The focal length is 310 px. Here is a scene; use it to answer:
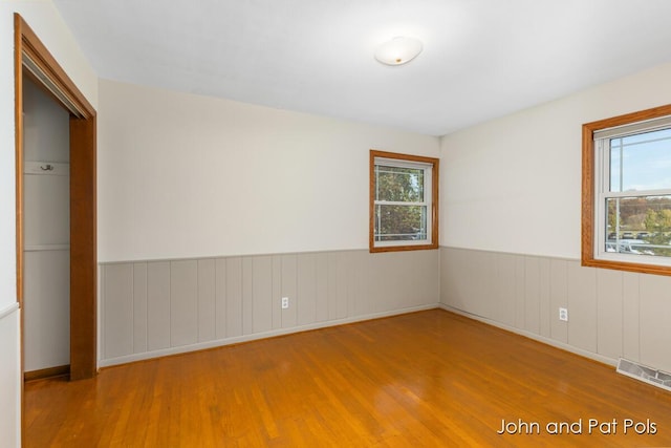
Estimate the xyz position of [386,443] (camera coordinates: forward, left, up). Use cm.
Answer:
(172, -29, -123)

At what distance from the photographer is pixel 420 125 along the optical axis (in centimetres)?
384

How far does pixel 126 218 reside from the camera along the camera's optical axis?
2.67m

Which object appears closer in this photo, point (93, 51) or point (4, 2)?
point (4, 2)

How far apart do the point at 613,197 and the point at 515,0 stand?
2.06 m

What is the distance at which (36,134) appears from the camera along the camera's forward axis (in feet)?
7.84

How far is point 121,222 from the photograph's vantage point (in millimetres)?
2658

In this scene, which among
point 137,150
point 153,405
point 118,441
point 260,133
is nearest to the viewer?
point 118,441

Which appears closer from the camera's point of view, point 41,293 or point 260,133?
point 41,293

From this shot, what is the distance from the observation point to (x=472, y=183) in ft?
12.9

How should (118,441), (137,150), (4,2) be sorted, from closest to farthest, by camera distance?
(4,2) < (118,441) < (137,150)

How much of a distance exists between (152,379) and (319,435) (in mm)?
1489

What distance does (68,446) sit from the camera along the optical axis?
1700 mm

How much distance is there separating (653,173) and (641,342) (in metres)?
1.36

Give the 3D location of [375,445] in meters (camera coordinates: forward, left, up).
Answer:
(1.71, -0.22, -1.23)

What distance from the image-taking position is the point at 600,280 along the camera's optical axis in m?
2.71

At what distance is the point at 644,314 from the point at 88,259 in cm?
443

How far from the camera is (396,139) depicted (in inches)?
159

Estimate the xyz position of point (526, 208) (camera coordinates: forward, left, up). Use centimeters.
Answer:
(331, -206, 17)

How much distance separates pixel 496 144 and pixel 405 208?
1.33m

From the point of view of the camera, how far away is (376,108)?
3.27m

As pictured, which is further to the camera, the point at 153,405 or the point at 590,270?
the point at 590,270

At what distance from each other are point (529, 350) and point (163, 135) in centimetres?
399
